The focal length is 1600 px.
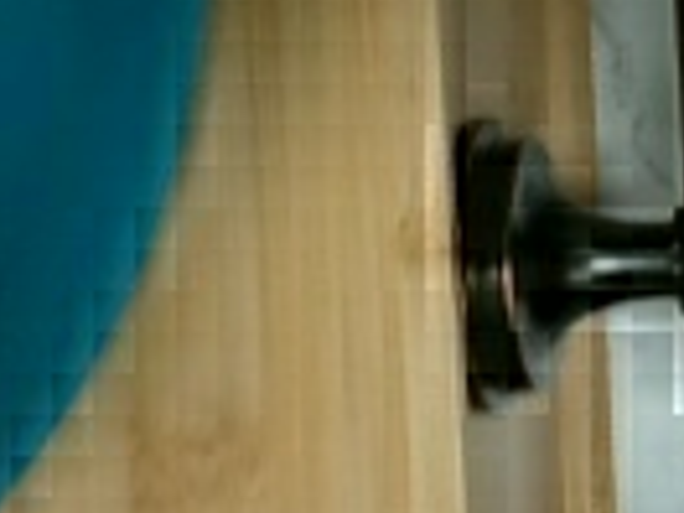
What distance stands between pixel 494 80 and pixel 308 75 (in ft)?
0.213

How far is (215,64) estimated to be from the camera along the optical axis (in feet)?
0.795

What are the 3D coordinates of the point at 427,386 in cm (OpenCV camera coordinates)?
(1.2, 1.9, 23.6)

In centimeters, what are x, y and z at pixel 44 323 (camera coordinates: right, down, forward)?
(-4.1, 0.9, 23.4)

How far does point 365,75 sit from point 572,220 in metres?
0.052

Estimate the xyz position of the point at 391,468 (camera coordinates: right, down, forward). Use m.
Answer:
(0.007, 0.031, 0.239)

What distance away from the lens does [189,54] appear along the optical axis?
0.219 metres

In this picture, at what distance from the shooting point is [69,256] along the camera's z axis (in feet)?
0.760

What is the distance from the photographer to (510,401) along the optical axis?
0.273 meters

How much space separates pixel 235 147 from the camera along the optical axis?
0.243 meters

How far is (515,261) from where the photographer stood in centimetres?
25.7

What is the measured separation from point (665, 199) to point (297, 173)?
0.135 meters

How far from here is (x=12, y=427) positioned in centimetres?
23.5

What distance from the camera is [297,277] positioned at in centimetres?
24.1

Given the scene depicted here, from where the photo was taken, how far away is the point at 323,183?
239 millimetres
